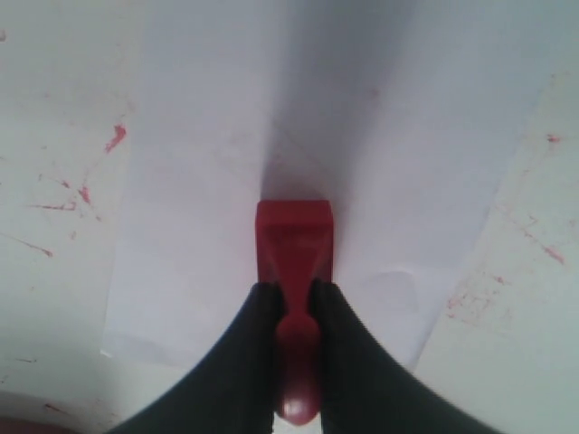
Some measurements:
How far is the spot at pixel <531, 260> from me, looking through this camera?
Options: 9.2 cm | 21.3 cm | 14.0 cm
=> 14.0 cm
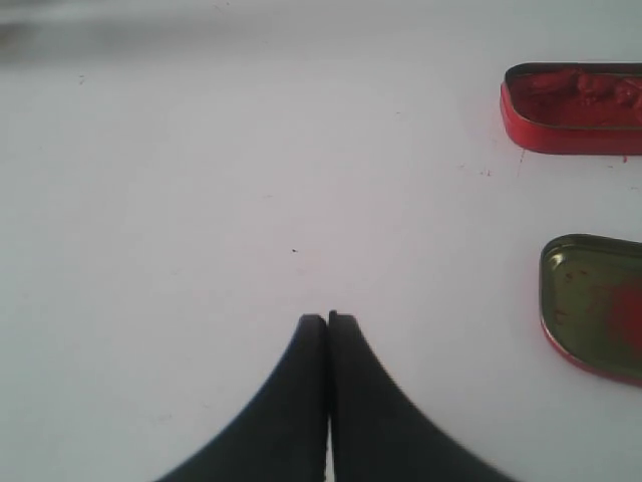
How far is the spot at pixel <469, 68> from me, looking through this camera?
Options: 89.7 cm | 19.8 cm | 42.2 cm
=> 42.2 cm
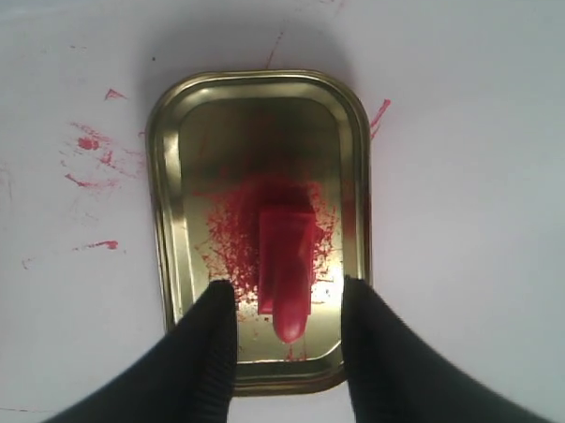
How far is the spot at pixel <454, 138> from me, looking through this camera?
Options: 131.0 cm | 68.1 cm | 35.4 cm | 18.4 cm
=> 18.4 cm
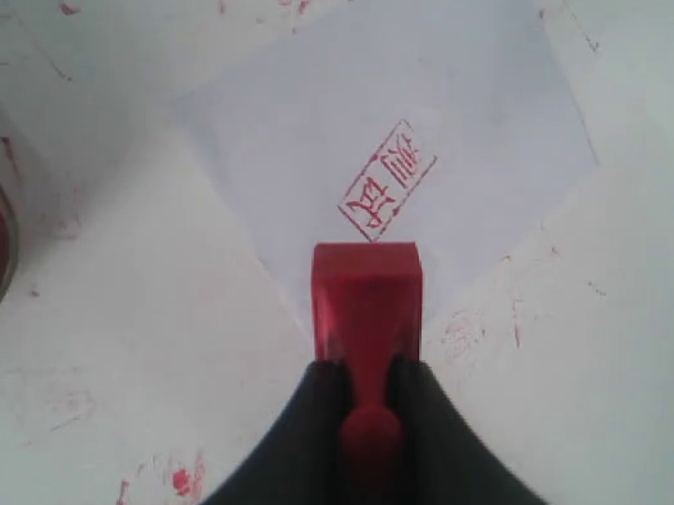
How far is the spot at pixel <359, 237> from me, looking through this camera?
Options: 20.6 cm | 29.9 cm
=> 20.6 cm
